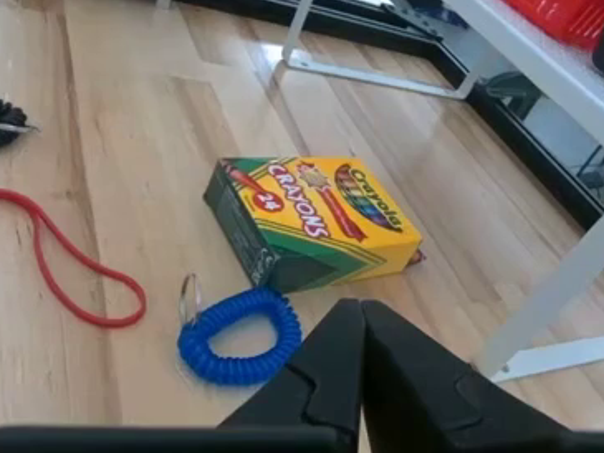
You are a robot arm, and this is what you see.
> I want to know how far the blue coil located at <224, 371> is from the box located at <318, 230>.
85 millimetres
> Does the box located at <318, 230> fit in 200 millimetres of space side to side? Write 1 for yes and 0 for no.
1
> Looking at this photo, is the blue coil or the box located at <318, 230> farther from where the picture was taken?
The box
